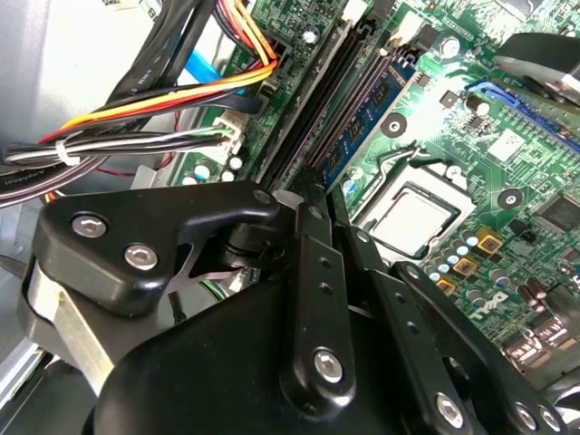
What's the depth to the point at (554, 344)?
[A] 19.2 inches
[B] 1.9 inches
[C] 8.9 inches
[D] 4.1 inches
C

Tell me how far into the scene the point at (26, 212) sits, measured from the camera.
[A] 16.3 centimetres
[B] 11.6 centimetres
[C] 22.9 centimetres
A

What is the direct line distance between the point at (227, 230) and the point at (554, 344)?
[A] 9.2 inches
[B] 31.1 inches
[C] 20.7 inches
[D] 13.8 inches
A

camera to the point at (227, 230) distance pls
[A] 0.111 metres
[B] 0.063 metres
A

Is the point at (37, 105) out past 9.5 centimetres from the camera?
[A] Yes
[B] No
A

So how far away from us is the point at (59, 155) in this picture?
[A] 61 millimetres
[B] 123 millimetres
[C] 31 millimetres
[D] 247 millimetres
B

